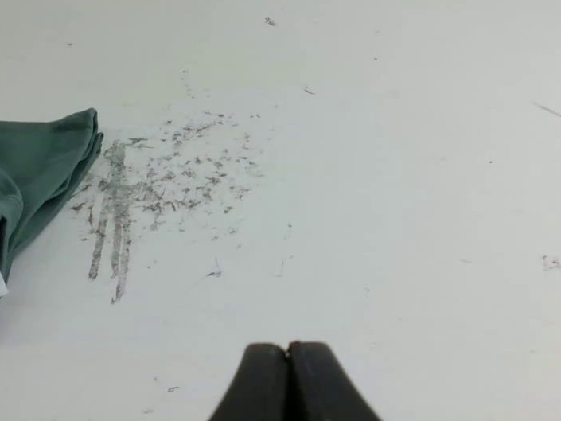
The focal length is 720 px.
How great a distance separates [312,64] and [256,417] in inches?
18.52

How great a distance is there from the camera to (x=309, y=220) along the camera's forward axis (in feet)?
1.263

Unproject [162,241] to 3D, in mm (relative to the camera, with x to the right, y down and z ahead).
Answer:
(-61, 16, 374)

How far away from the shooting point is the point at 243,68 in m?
0.535

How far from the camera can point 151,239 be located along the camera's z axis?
1.227 feet

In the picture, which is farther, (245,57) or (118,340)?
(245,57)

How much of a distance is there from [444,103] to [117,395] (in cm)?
29.7

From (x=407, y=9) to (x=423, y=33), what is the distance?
0.049 meters

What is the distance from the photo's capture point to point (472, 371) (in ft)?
0.982

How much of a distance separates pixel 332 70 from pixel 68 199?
22.3 cm

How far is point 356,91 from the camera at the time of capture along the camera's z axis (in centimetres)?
50.2

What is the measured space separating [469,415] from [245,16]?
427mm

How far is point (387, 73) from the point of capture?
521mm

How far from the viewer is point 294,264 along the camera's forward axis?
1.167ft

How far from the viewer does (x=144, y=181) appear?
0.419 meters

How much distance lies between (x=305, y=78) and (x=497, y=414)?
0.302m

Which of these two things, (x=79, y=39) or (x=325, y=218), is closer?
(x=325, y=218)

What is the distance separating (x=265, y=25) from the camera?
23.57 inches

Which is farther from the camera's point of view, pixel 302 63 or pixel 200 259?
pixel 302 63

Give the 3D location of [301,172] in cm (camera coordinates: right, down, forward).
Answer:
(1.3, -2.2, 42.3)

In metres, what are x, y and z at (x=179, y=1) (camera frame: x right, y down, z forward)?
(-0.091, -0.188, 0.649)
